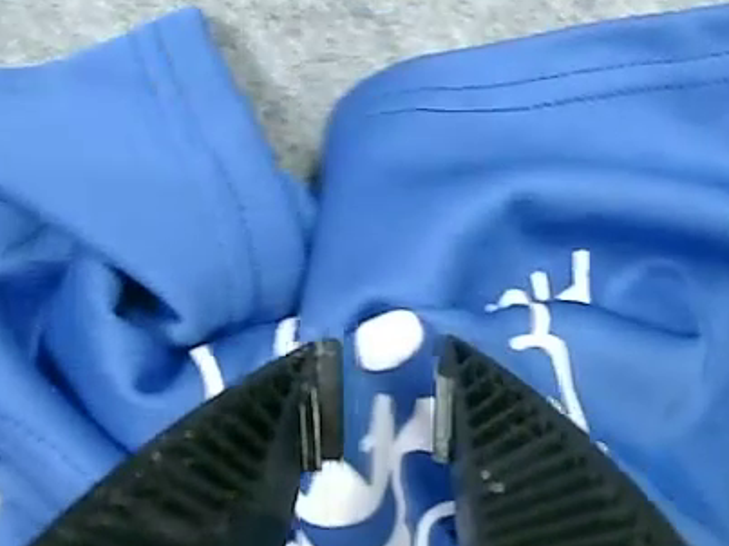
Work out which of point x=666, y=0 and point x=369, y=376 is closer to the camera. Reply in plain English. Point x=369, y=376 is the nearer one.
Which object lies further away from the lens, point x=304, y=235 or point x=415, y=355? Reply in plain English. Point x=304, y=235 is further away.
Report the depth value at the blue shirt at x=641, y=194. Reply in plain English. Around 16.0 centimetres.
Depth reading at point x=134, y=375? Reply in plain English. Roughly 14.7 centimetres from the viewpoint.
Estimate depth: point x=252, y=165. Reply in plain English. That's 15.5 centimetres.
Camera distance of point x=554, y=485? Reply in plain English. Somewhere near 9.6 centimetres.
